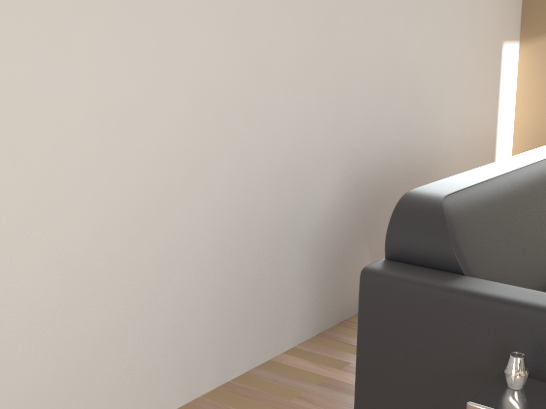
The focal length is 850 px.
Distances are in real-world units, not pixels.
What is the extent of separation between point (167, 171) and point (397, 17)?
5.46ft

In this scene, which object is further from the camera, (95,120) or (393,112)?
(393,112)

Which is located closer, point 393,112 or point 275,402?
point 275,402

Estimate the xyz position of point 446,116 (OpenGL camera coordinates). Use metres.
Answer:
(0.95, 0.48, -4.62)

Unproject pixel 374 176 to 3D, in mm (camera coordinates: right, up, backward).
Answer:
(486, 133, -4051)

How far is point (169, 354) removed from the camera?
304cm

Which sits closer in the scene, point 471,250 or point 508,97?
point 471,250

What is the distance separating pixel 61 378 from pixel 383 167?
1996mm

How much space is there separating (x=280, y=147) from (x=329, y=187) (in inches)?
17.0

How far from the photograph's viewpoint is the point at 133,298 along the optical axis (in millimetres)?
2844

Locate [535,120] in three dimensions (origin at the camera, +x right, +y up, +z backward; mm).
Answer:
(1693, 539, -5391)

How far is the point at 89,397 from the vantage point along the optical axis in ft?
9.05

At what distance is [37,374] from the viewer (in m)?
2.57

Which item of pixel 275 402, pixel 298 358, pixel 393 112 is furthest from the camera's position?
pixel 393 112

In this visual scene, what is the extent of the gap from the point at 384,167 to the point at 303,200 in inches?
27.6

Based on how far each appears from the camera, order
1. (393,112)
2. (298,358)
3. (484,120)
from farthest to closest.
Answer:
(484,120)
(393,112)
(298,358)

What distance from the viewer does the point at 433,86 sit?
443 cm

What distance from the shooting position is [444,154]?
4666mm

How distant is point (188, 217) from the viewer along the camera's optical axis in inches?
118

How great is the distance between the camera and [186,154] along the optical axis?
2.94 meters

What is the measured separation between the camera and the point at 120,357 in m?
2.84

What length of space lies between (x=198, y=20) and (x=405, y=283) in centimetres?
114

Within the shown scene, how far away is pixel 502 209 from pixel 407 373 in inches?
27.6
